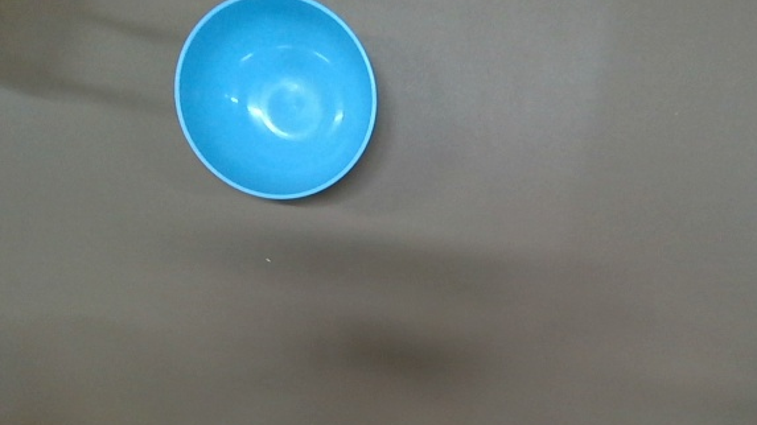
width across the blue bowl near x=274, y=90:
5.2 in
